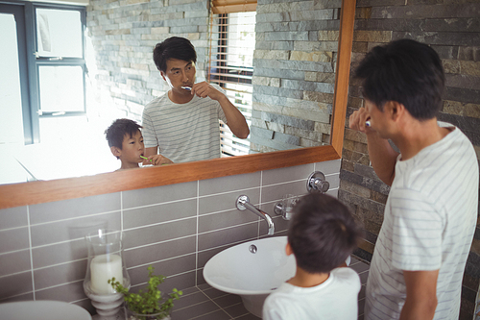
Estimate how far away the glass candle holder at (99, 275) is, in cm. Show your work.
Opposite edges: (105, 229), (105, 317)
True size ≈ 27.5 cm
Size in pixels = 317 − 229 = 88 px
Focal length ≈ 410 px
Depth = focal length × true size ÷ size in pixels = 410 × 27.5 ÷ 88 = 128.1 cm
